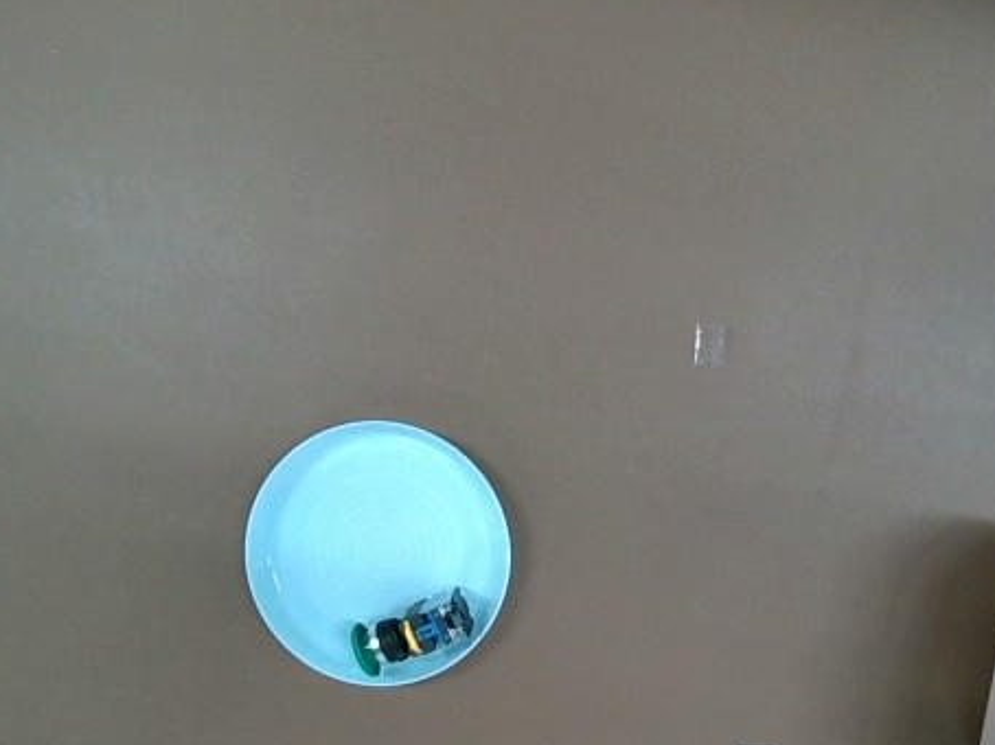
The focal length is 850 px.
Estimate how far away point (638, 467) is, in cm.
59.2
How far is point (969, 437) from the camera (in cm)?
58.1
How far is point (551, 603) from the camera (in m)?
0.60
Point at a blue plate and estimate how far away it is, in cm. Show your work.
Position in the image: (373, 520)
Endpoints: (246, 553), (509, 553)
Span in the image = 509 - 246 = 263 px
Physical span ≈ 18.3 cm
Distance from the camera = focal length × physical span / span in the image = 850 × 18.3 / 263 = 59.1 cm
